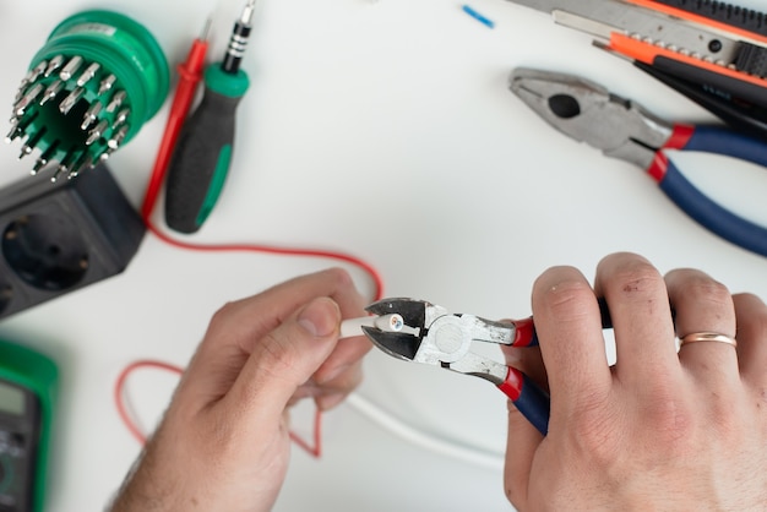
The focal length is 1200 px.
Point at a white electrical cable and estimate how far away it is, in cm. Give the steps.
Pixel: (424, 437)
Endpoints: (347, 402), (502, 468)
Span in the image = √((502 − 347)² + (468 − 402)²) = 168 px
Actual span ≈ 10.3 cm
Distance from the camera = focal length × actual span / span in the image = 1200 × 10.3 / 168 = 73.6 cm
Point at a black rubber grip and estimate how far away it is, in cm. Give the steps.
Pixel: (200, 162)
Endpoints: (178, 230), (221, 94)
Span in the image = √((221 − 178)² + (230 − 94)²) = 143 px
Actual span ≈ 7.9 cm
Distance from the camera = focal length × actual span / span in the image = 1200 × 7.9 / 143 = 66.3 cm
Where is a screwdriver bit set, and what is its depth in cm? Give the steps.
Pixel: (88, 92)
Endpoints: (32, 173), (142, 26)
Span in the image = √((142 − 32)² + (173 − 26)²) = 184 px
Actual span ≈ 9.6 cm
Distance from the camera = focal length × actual span / span in the image = 1200 × 9.6 / 184 = 62.6 cm
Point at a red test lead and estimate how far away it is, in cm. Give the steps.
Pixel: (178, 114)
Endpoints: (143, 217), (210, 18)
Span in the image = √((210 − 143)² + (217 − 18)²) = 210 px
Actual span ≈ 11.6 cm
Distance from the camera = focal length × actual span / span in the image = 1200 × 11.6 / 210 = 66.3 cm
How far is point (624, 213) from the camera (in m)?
0.69
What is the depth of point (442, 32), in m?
0.65
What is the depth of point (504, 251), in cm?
70.6
